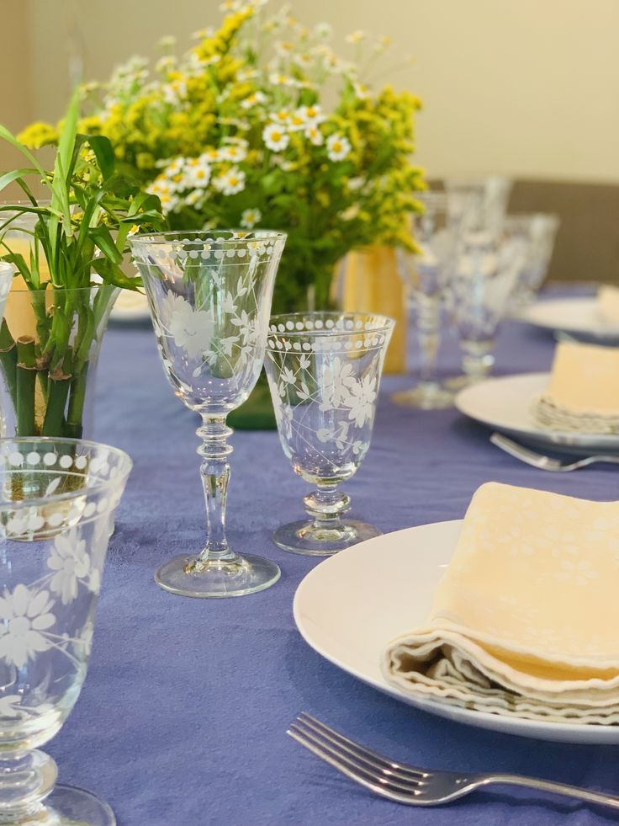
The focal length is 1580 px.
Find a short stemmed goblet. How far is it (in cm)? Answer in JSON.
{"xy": [212, 371], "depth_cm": 75.2}
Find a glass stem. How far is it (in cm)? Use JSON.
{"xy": [214, 491], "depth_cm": 78.5}
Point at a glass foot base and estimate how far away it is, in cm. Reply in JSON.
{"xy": [217, 576], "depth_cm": 77.3}
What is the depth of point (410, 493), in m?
0.916
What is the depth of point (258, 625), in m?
0.721
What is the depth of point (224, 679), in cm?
67.1
